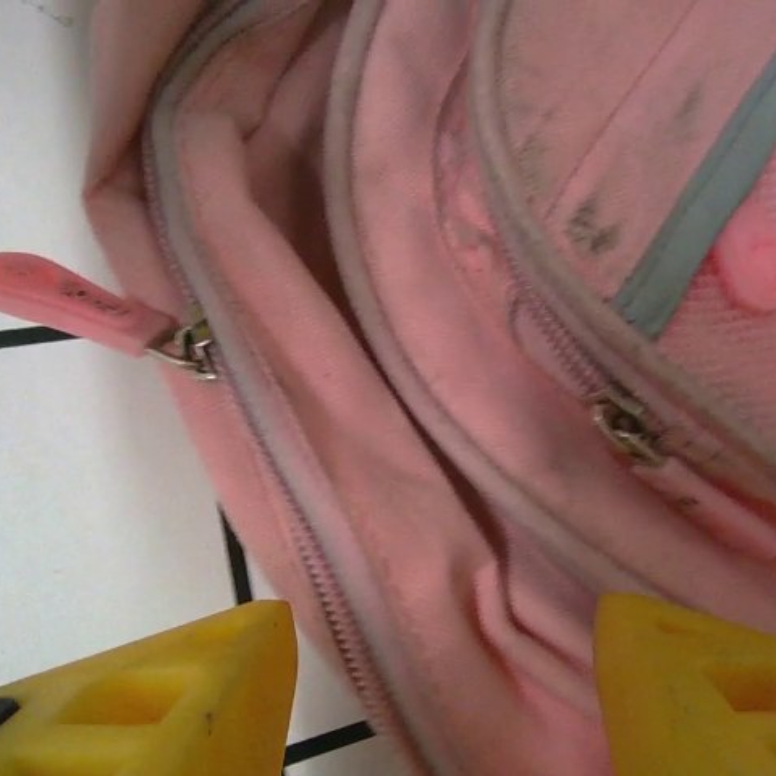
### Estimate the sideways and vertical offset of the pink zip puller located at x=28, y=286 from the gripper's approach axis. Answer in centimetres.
Move 6 cm left and 4 cm up.

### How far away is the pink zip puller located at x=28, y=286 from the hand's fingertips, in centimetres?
Estimated at 8 cm.

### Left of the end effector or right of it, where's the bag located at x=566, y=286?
I'm going with right.

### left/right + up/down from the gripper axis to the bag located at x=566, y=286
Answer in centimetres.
You'd move 2 cm right and 4 cm up.

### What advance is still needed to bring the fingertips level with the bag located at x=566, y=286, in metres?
Roughly 0.03 m ahead of the tips.

